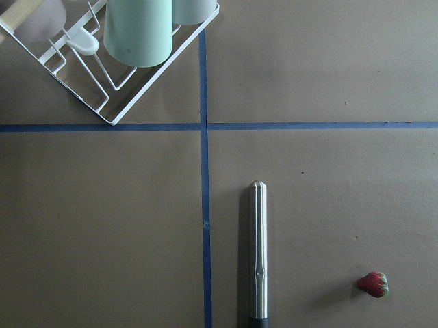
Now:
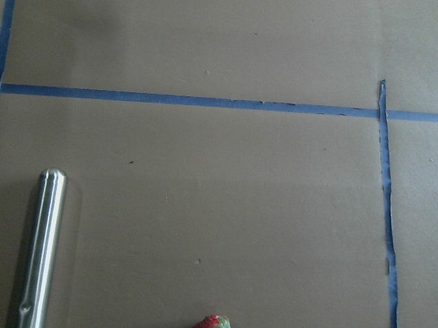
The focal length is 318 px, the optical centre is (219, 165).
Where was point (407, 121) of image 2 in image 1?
out of view
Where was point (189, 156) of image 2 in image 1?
[340, 166]
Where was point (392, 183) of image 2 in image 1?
out of view
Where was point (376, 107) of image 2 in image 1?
out of view
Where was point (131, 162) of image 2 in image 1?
[302, 172]
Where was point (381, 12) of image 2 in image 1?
out of view
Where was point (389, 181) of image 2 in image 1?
out of view
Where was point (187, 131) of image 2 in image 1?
[337, 150]
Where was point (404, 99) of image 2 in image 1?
out of view
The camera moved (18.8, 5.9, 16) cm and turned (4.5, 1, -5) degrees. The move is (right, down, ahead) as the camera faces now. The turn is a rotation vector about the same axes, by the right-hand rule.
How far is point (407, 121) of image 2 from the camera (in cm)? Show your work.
In image 1: out of view, so can't triangulate
Estimated depth ≈ 31.9 cm
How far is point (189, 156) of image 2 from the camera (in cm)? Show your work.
In image 1: (340, 166)
Lens distortion: small
Corrected for the turn = (340, 166) rotated by (-4.5, -1, 5) degrees = (333, 201)
Shift in x = 333 − 189 = 144 px
Pixels from centre = 333 − 219 = 114 px
Depth = (focal length × move right − pixels from centre × move ahead) ÷ shift = (318 × 18.8 − 114 × 16) ÷ 144 = (5978.4 − 1824) ÷ 144 = 4154.4 ÷ 144 = 28.8 cm
